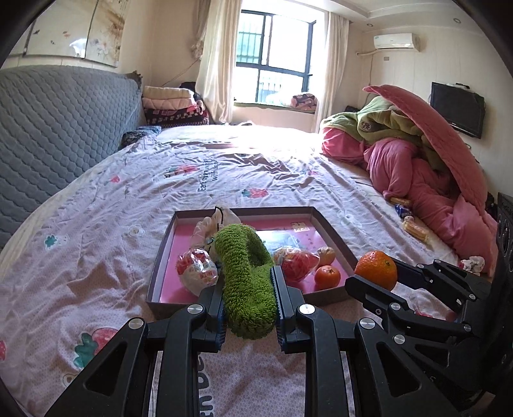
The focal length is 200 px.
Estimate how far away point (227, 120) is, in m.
2.424
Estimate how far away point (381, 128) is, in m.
0.706
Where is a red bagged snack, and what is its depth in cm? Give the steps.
Location: (296, 262)
Edge pixels: (288, 246), (306, 275)
Apparent size = √((306 − 288)² + (275 − 246)²) = 34 px
Real size ≈ 4.6 cm
Depth = focal length × real size ÷ apparent size = 200 × 4.6 ÷ 34 = 27.1 cm
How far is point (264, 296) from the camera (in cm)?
9.1
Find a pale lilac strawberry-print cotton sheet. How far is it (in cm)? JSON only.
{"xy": [93, 245], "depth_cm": 28.6}
